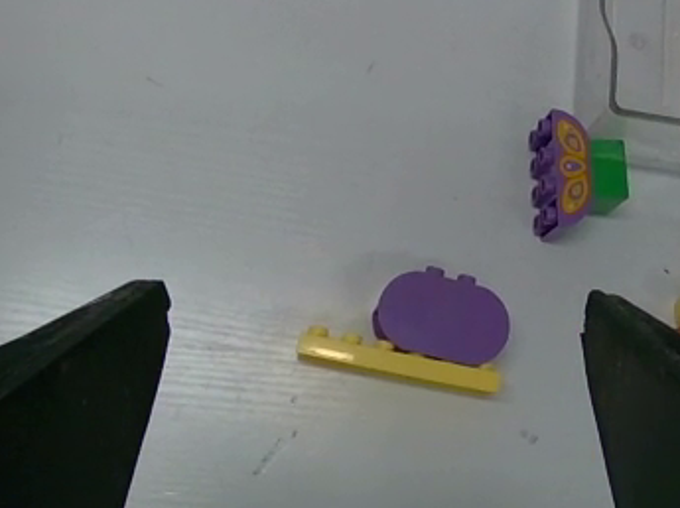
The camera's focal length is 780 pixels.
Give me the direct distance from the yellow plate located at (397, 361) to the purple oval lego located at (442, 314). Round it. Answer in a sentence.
The real-world distance between the yellow plate located at (397, 361) and the purple oval lego located at (442, 314) is approximately 3cm.
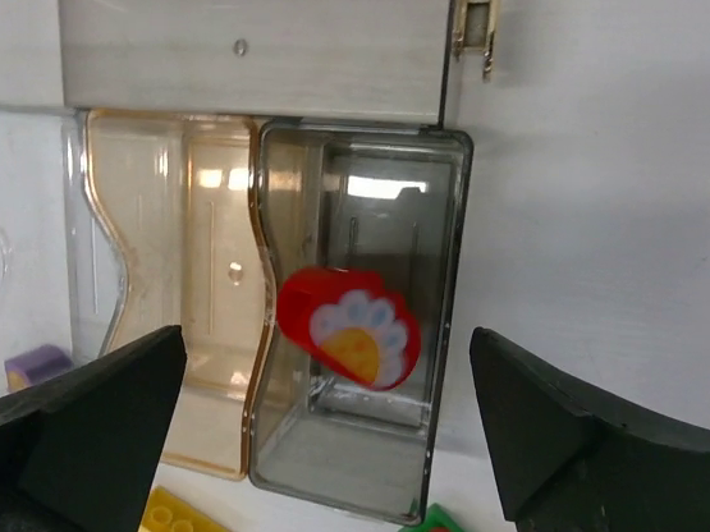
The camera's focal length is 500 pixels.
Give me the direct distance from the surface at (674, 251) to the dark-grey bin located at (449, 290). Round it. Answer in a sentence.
The real-world distance between the surface at (674, 251) and the dark-grey bin located at (449, 290) is approximately 10cm.
